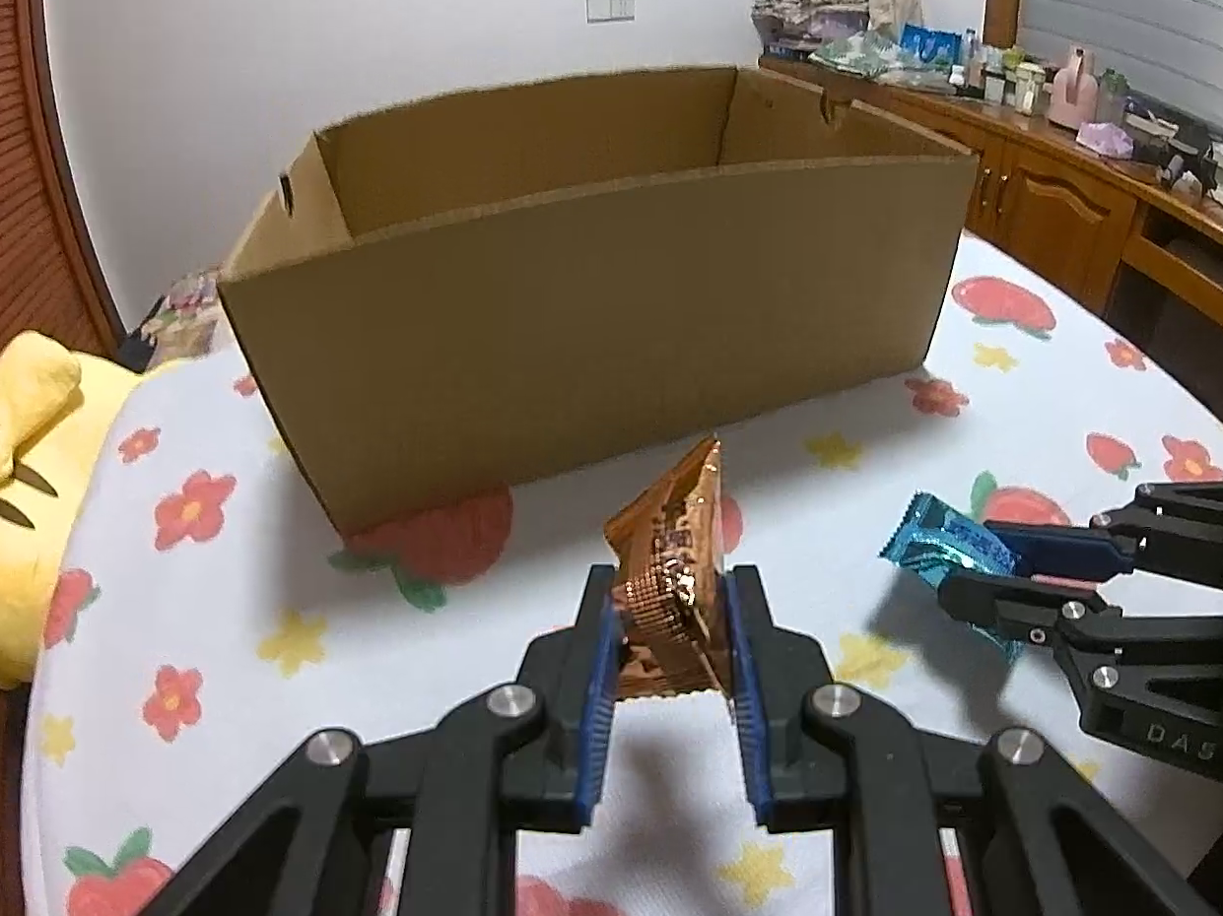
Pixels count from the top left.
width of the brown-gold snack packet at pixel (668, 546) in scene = 0.8 inches
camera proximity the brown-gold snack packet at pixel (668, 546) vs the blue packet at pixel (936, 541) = The brown-gold snack packet
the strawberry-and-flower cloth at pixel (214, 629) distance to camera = 7.3 inches
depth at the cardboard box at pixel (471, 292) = 7.1 inches
